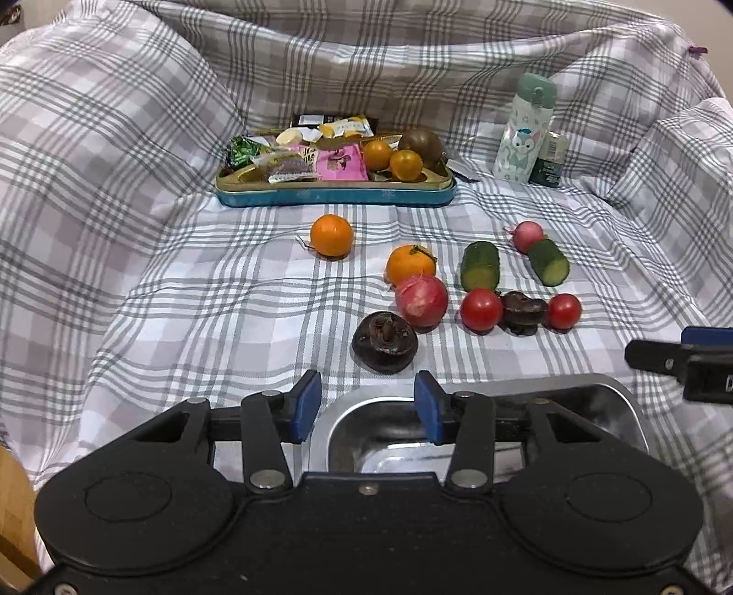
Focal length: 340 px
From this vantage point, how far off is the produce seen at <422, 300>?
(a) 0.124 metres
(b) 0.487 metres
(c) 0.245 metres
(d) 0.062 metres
c
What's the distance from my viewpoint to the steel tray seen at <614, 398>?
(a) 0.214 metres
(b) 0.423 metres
a
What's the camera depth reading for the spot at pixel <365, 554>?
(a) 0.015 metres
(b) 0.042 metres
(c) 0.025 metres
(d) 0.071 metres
b
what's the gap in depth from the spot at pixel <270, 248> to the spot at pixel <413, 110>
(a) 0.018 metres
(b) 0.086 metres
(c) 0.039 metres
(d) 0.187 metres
d
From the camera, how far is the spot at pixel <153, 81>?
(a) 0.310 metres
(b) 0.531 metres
a
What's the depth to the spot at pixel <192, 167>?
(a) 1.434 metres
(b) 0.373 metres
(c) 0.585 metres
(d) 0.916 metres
b
